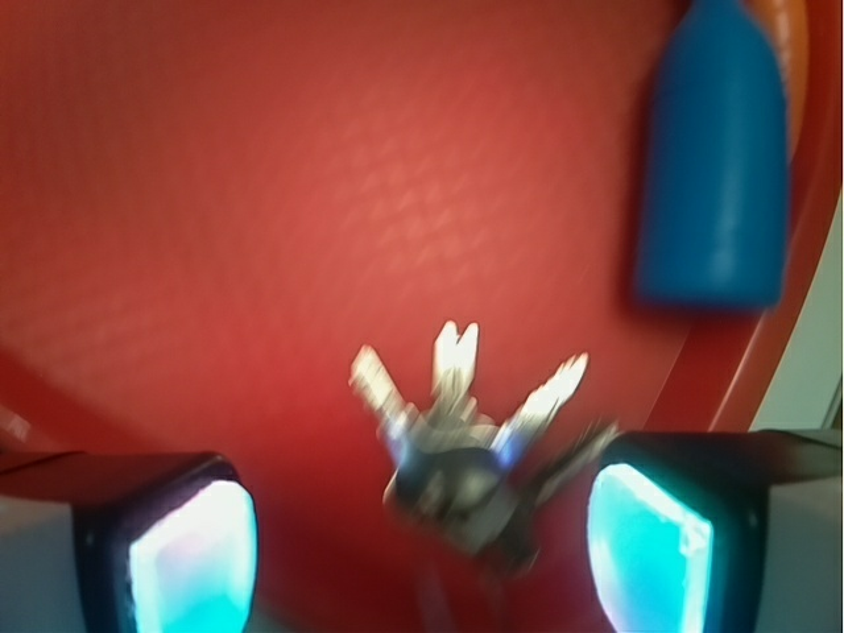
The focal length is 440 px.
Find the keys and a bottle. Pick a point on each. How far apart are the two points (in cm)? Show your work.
Keys: pixel (455, 441), depth ≈ 12.2 cm
Bottle: pixel (714, 172), depth ≈ 9.2 cm
Offset across the image ≈ 8.7 cm
Depth offset = 12.2 − 9.2 = 3.0 cm
Straight-line distance = √(offset across the image² + depth offset²) = √(8.7² + 3.0²) = 9.2 cm
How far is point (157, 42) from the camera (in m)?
0.12
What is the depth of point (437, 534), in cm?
12.3
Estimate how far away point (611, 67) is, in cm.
12.2
